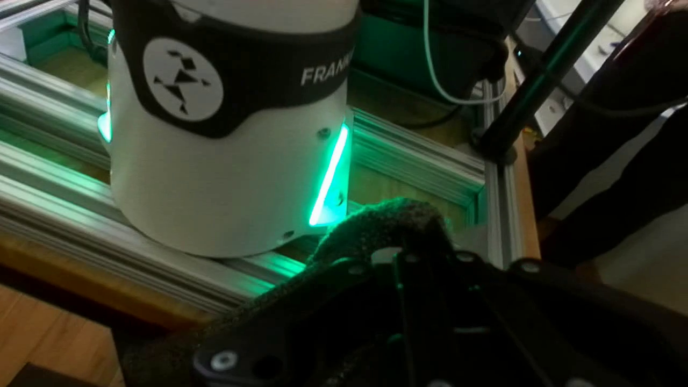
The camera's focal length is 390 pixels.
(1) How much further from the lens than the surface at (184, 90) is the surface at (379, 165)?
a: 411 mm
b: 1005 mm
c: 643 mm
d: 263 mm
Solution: d: 263 mm
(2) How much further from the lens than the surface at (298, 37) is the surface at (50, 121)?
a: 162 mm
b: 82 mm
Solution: a: 162 mm
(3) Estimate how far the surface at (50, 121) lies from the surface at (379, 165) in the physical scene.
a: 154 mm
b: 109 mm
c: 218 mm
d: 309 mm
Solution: d: 309 mm
